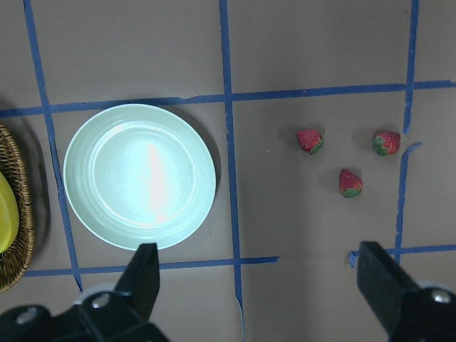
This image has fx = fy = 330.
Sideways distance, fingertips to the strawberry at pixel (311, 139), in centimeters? 8.1 to the right
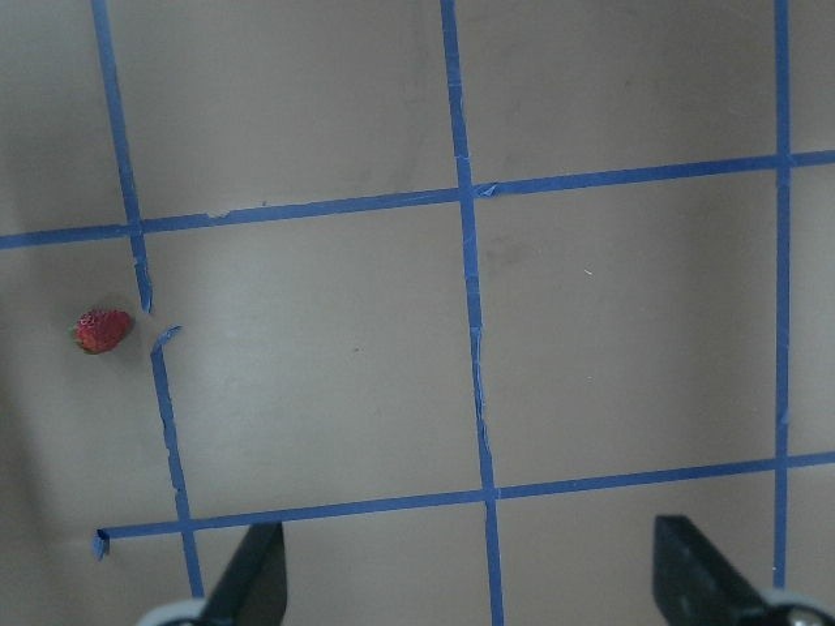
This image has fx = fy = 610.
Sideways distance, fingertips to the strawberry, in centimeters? 24.4 to the left
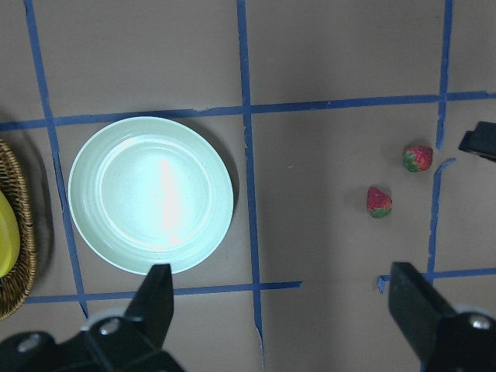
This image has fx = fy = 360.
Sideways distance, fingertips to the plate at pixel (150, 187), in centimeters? 14.7 to the left
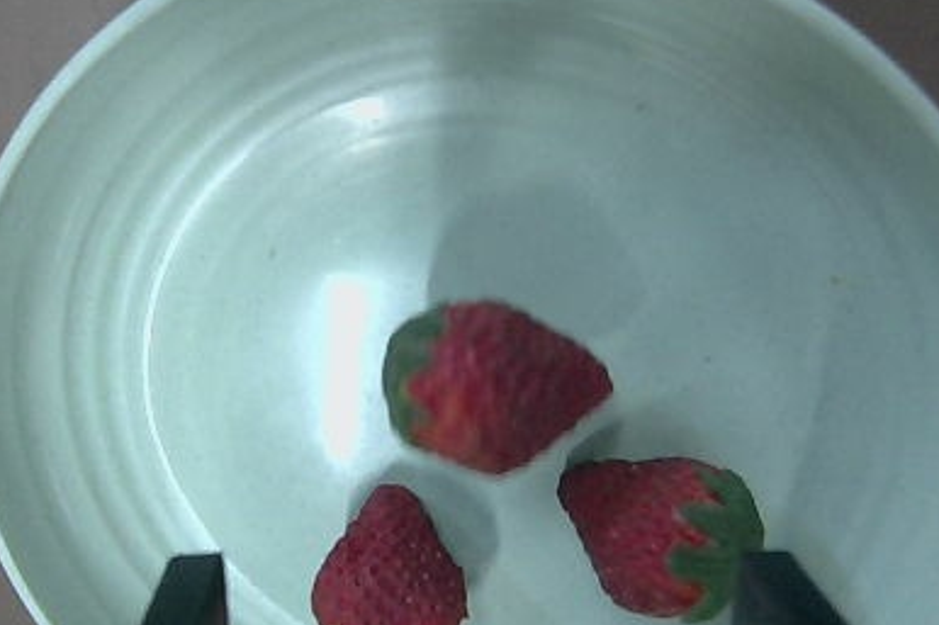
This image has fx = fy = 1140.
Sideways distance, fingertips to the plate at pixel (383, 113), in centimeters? 1.6 to the left
